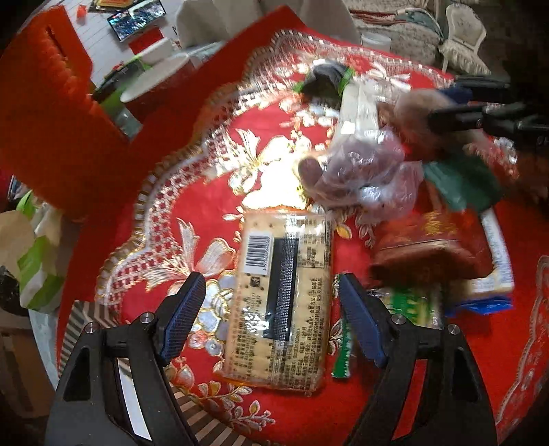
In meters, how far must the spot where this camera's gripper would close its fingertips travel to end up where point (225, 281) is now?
0.036

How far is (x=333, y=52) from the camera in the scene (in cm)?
24.9

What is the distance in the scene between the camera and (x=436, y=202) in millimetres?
123

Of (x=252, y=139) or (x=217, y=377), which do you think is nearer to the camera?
(x=217, y=377)

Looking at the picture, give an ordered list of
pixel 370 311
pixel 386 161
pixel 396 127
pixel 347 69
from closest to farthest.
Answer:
pixel 370 311, pixel 386 161, pixel 396 127, pixel 347 69

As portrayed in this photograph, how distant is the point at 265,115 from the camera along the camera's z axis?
20.4 centimetres

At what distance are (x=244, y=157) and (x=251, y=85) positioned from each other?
11.9 cm

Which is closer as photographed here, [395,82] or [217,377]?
[217,377]

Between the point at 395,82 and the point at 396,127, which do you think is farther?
the point at 395,82

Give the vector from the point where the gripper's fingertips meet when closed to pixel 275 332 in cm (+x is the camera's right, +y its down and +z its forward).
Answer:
(0.2, 2.3, -2.7)

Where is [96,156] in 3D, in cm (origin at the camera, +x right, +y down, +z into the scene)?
(-18.1, -7.0, 15.2)

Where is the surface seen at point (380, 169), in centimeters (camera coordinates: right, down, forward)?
(6.3, -3.3, 11.1)

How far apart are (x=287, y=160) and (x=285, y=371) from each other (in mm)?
155

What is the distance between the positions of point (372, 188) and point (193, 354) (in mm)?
163

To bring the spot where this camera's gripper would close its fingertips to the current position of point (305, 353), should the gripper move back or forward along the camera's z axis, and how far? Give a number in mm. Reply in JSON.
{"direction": "back", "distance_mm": 35}

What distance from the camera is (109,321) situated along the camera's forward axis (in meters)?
0.134

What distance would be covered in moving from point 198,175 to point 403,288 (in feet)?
0.628

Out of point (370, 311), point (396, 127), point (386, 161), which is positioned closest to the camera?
point (370, 311)

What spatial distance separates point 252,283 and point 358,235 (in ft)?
0.256

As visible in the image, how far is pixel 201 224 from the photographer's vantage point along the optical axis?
0.541 ft

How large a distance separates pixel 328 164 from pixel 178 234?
0.129 m

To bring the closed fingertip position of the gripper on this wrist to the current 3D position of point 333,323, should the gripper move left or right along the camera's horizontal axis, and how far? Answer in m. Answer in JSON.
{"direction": "right", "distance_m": 0.038}

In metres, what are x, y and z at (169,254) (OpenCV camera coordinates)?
(-0.085, 0.024, 0.160)

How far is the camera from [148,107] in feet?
0.489

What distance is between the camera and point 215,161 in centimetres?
19.0

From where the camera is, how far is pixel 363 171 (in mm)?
111

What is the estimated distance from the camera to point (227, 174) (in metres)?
0.180
